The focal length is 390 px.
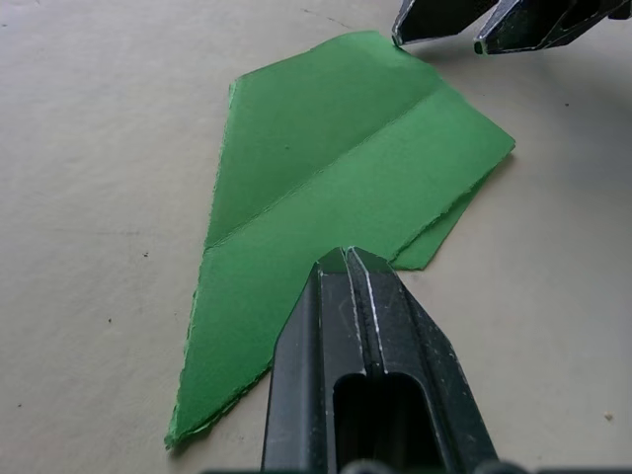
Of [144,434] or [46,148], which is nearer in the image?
[144,434]

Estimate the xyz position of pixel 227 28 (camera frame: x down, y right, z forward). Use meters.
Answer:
(-0.077, -0.033, 0.144)

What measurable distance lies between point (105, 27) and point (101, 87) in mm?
29

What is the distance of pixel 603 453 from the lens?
95 millimetres

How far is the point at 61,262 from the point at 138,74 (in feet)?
0.221

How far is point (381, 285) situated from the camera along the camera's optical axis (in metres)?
0.072

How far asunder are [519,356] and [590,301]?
0.111 feet

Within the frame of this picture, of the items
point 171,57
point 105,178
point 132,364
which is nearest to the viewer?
point 132,364

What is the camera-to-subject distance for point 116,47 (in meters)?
0.129

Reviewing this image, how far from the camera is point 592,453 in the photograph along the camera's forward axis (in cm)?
9.4

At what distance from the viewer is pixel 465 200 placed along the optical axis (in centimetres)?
12.5

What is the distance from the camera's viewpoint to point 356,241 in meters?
0.107

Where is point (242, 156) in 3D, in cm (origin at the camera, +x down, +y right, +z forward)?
(-2.3, -2.2, 11.4)

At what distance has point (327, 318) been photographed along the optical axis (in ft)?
0.215

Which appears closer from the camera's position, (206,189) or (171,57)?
(206,189)

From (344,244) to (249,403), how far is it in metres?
0.046

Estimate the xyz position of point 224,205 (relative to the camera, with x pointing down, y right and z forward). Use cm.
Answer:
(-0.8, -2.5, 10.5)

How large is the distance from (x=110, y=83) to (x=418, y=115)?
102 mm

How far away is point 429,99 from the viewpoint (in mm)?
142

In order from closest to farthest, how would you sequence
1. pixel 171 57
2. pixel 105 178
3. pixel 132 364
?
1. pixel 132 364
2. pixel 105 178
3. pixel 171 57

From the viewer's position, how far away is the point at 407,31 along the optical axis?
6.02 inches

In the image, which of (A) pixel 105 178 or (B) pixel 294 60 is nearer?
(A) pixel 105 178
